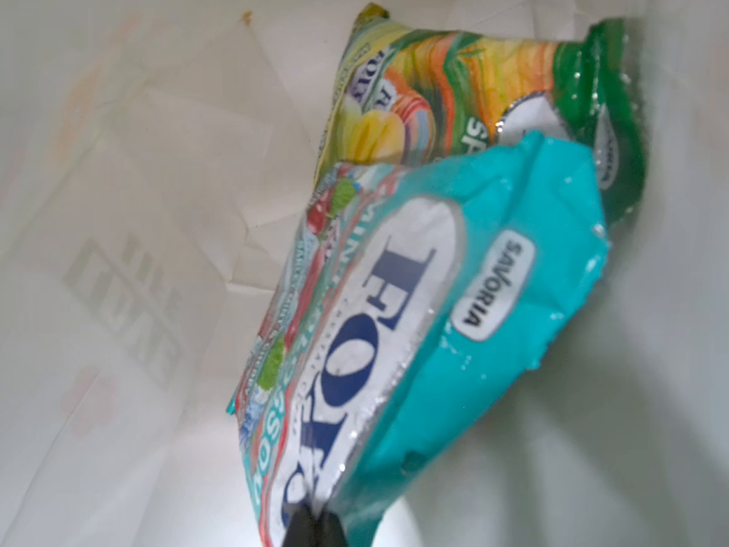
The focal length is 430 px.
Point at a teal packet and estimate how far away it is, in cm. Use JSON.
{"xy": [443, 264], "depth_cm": 8.6}
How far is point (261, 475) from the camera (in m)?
0.115
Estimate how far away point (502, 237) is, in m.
0.087
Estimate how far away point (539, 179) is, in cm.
8.7
